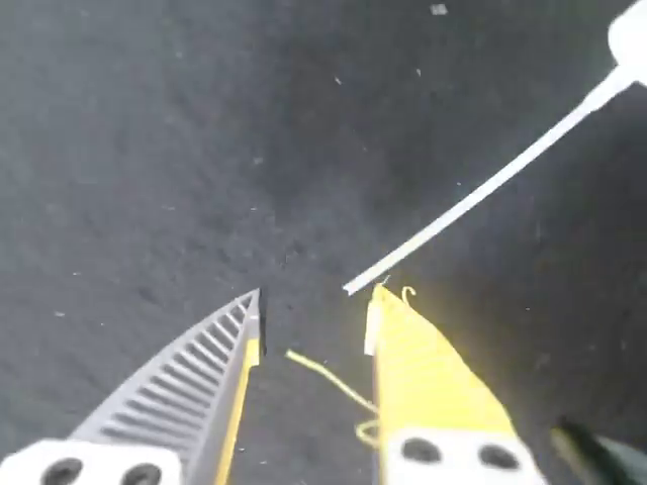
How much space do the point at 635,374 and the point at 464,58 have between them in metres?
0.127

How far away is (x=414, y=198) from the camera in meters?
0.139

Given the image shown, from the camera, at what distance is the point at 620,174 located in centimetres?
13.6

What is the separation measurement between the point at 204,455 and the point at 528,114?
4.66 inches

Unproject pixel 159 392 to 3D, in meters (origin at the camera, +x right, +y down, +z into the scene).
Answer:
(-0.029, 0.030, 0.088)

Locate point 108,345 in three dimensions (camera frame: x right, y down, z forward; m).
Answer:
(-0.070, 0.038, 0.159)

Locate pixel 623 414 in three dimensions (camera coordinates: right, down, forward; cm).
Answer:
(11.5, 6.6, 16.9)

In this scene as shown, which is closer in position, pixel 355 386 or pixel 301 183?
pixel 301 183

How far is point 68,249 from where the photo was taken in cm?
14.7

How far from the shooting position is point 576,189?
138 mm

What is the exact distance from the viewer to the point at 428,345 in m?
0.105

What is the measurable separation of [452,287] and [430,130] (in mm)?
52

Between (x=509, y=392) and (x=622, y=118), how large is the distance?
97 mm

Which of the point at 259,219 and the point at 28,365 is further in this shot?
the point at 28,365

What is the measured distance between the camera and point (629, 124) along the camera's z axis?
0.130 meters

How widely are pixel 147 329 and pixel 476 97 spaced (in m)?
0.127

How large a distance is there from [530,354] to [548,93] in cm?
8.7

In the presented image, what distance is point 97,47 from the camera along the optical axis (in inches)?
4.94

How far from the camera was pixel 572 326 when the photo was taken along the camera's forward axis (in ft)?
0.508

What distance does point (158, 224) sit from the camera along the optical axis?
143mm
